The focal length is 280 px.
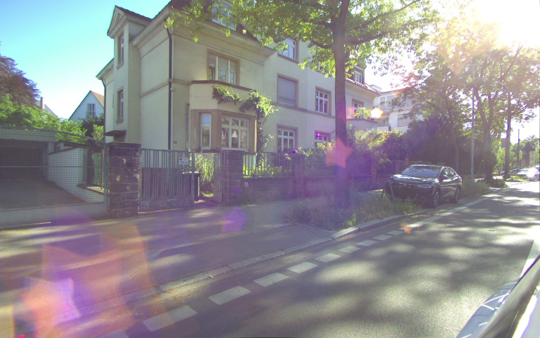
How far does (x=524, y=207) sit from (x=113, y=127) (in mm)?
21185

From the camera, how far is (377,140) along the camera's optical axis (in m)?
21.3

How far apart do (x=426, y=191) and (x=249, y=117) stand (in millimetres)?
8817

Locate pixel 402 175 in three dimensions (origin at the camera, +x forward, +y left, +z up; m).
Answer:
(11.36, -5.56, -0.38)

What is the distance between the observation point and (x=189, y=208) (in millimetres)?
8269

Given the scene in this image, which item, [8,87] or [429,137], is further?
[8,87]

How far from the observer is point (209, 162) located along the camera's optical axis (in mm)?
12520

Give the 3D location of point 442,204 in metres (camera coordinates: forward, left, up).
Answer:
(11.24, -7.09, -1.50)

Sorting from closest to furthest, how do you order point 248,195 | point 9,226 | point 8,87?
point 9,226
point 248,195
point 8,87

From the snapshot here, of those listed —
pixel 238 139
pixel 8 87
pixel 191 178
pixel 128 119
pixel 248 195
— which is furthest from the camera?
pixel 8 87

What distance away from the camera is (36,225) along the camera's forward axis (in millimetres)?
5938

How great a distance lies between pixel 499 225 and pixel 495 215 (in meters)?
2.01

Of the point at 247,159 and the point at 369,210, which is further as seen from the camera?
the point at 247,159

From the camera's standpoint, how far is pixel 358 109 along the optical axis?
23469 millimetres

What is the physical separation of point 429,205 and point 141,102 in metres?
15.4

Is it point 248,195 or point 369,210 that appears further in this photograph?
point 248,195

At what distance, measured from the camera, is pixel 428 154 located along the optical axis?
26588mm

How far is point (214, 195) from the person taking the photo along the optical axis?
10316mm

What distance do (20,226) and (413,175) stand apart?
12.4 m

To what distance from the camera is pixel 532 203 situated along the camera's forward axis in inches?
463

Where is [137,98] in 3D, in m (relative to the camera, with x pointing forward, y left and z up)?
(16.13, 7.45, 3.72)

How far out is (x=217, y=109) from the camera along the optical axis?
43.7 ft

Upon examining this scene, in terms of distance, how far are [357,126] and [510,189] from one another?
11.3 m
